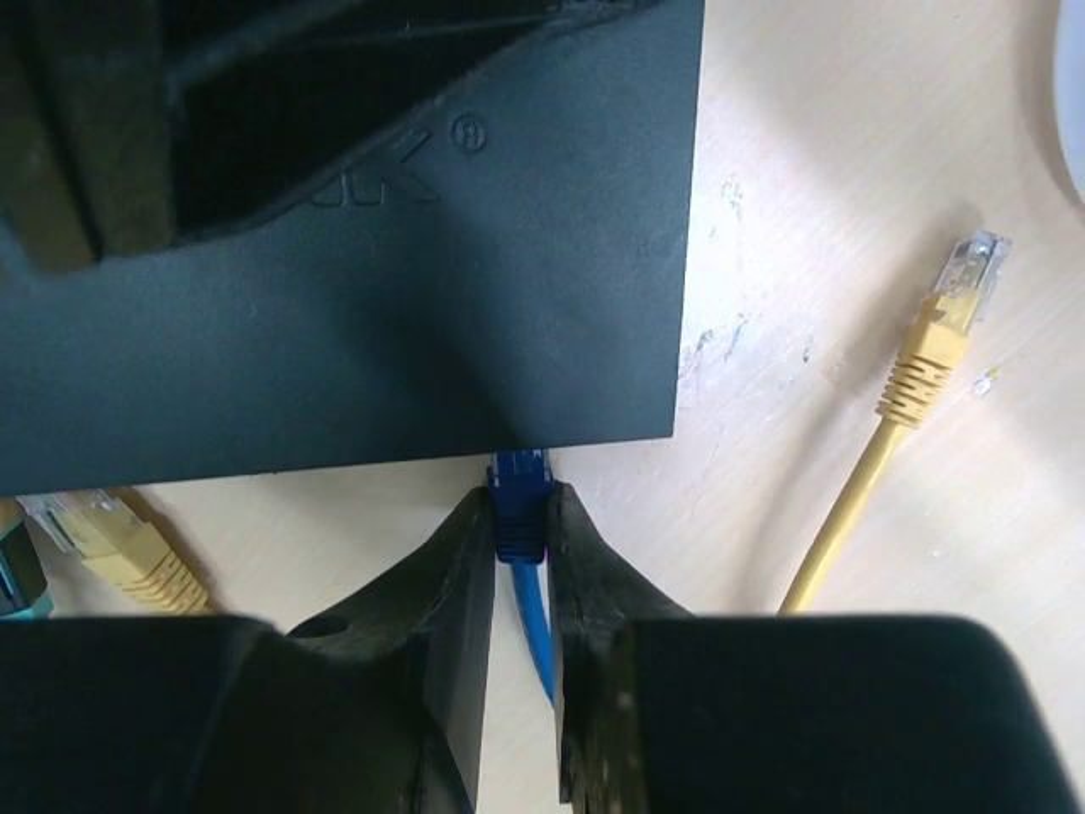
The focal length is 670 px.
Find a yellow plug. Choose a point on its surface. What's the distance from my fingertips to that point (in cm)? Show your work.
Where the fingertips would meet: at (522, 498), depth ~ 14.9 cm
Yellow plug: at (936, 343), depth ~ 13.9 cm
Ahead = object depth - fingertip depth = 13.9 - 14.9 = -1.0 cm
Right of the fingertips ~ 8.7 cm
Down from the fingertips ~ -3.4 cm
Total distance = sqrt(ahead**2 + right**2 + down**2) = sqrt((-1.0)**2 + 8.7**2 + (-3.4)**2) = 9.4 cm
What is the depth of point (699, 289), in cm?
14.4
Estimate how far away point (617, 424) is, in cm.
12.7
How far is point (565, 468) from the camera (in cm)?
15.6
